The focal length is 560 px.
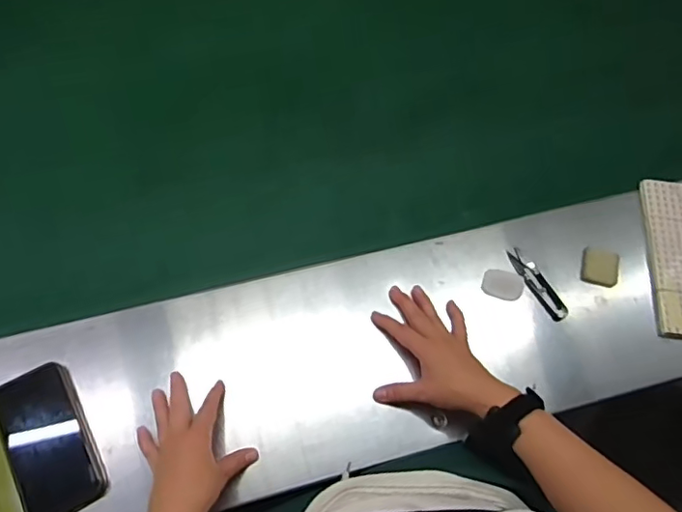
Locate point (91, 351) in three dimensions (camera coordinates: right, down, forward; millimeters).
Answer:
(-285, 109, 640)

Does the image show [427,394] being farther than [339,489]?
Yes

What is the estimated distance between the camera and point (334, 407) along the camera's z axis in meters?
0.627

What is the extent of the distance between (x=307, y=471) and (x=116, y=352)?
25.5 centimetres

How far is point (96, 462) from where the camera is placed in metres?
0.585

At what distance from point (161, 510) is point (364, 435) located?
222 millimetres

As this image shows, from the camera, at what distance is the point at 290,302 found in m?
0.676

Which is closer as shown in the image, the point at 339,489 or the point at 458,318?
the point at 339,489

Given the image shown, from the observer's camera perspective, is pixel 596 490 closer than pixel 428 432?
Yes

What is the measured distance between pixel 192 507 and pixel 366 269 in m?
0.332

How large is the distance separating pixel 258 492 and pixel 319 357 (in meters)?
0.157

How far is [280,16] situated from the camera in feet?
2.553

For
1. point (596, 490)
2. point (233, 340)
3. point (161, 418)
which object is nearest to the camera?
point (596, 490)

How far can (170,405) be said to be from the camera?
595mm

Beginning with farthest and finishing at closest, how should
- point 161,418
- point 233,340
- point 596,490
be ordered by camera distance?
point 233,340, point 161,418, point 596,490

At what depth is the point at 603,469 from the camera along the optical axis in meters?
0.489

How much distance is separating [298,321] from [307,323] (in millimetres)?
11

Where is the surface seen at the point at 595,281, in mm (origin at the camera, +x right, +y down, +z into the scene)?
(317, 32, 700)

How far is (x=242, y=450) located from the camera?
586 mm

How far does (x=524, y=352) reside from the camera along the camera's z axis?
65.6 centimetres

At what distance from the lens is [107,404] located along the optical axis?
0.614m

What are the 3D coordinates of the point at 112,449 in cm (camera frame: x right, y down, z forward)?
(-24.2, 20.5, 59.4)

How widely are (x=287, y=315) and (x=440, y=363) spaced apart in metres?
0.189
